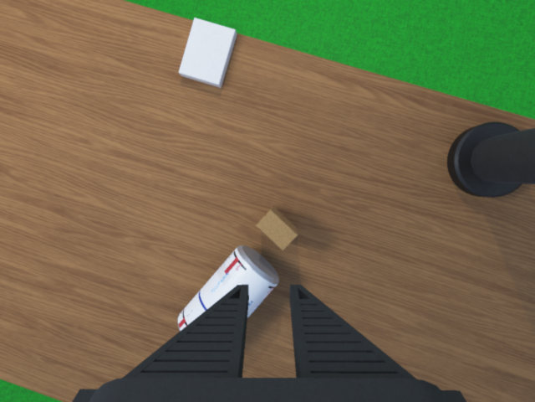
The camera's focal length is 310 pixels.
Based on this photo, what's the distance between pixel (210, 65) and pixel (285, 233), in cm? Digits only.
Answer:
23.1
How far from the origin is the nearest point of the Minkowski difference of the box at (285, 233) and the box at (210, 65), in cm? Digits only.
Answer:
16.9
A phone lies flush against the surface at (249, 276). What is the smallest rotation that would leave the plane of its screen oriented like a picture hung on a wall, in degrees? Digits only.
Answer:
88
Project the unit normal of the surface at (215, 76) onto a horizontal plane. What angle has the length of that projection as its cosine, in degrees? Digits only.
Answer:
89
